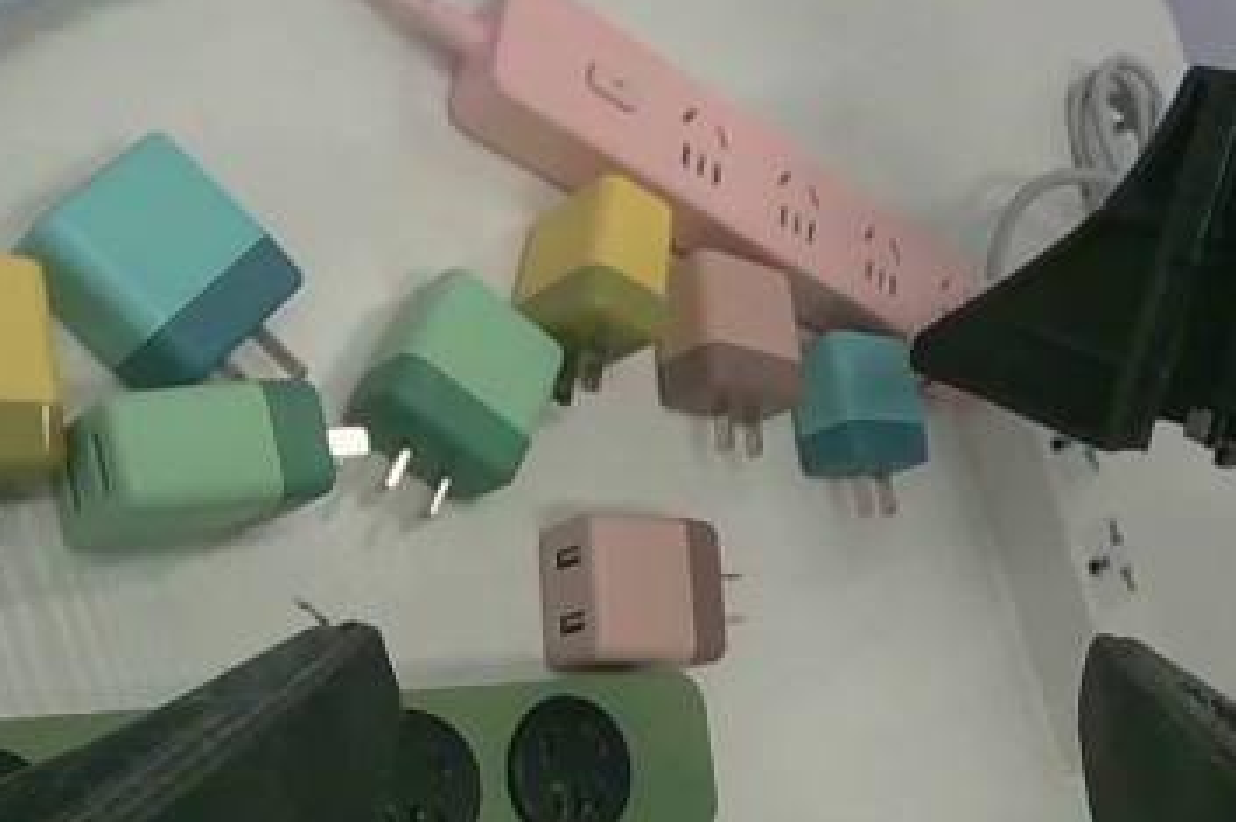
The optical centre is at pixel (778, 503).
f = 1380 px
Suppose the camera sits at the origin with axes x right, y down, z forward. Where, in centimetres, is the teal cube charger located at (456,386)? -> (-7.9, -2.9, 33.8)
